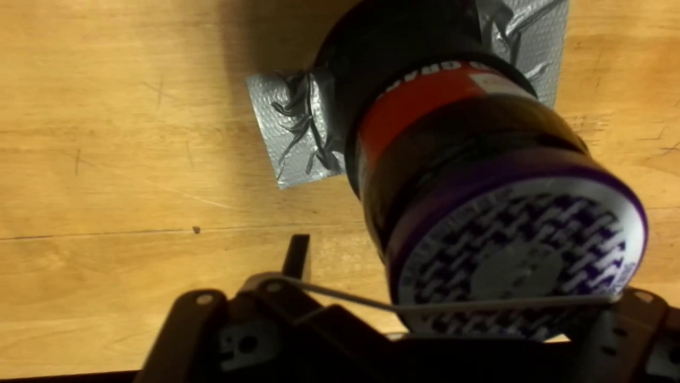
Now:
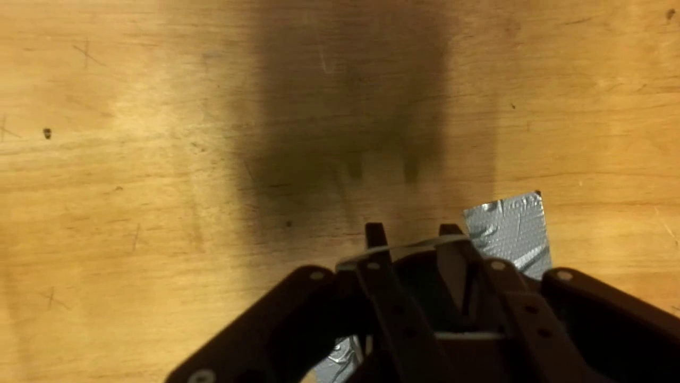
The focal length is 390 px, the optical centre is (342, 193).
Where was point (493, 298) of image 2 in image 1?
on the gripper
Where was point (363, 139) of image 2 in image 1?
out of view
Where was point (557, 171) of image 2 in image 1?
out of view
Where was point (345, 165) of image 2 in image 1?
out of view
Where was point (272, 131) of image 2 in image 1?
out of view
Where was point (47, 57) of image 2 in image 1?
out of view
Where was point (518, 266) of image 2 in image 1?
[526, 16]
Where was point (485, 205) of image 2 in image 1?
out of view
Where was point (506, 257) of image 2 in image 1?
[512, 1]
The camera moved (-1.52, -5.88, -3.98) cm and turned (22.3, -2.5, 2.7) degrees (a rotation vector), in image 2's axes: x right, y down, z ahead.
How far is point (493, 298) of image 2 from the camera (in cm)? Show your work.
Match in image 1: it moves with the camera, so can't triangulate
Depth by eye ≈ 10.5 cm
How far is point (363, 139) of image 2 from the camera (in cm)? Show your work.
Match in image 1: out of view, so can't triangulate
Depth by eye ≈ 22.8 cm
